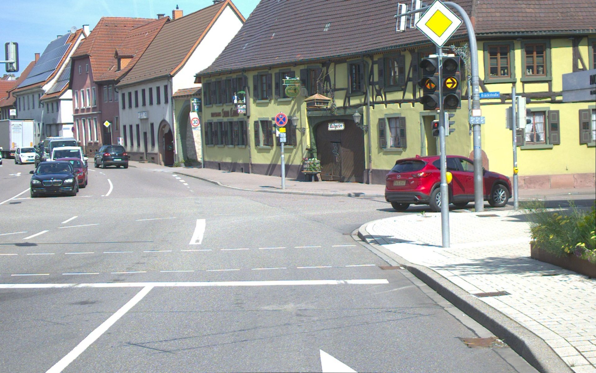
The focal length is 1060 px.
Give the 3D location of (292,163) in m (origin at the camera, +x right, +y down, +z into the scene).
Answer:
(-0.16, -1.04, 57.11)

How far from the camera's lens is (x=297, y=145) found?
56.2 m

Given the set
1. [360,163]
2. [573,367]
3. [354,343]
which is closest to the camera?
[573,367]

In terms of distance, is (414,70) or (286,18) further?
(286,18)

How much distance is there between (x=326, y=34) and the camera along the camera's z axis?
55051 millimetres

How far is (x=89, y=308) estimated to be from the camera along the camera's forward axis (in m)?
11.8

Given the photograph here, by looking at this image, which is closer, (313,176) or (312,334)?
(312,334)

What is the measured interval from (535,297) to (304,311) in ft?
8.01

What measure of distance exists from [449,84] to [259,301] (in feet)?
113

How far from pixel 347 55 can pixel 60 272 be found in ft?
120

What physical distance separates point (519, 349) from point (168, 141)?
230ft

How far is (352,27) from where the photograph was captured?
173 ft

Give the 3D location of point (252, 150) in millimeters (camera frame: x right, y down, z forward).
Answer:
(-2519, -1863, 61380)

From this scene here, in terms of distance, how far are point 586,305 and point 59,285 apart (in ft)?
23.8

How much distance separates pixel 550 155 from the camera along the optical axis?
4391 centimetres

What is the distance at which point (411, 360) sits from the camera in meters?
8.23

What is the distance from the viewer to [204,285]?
1414cm

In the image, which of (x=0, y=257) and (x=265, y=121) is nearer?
(x=0, y=257)

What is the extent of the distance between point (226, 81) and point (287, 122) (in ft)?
58.8

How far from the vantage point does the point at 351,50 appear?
2011 inches

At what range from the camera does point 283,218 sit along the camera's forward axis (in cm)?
3004

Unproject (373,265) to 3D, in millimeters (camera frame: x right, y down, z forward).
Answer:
(1206, 1267, 16461)

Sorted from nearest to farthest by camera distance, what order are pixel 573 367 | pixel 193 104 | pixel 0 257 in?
pixel 573 367, pixel 0 257, pixel 193 104
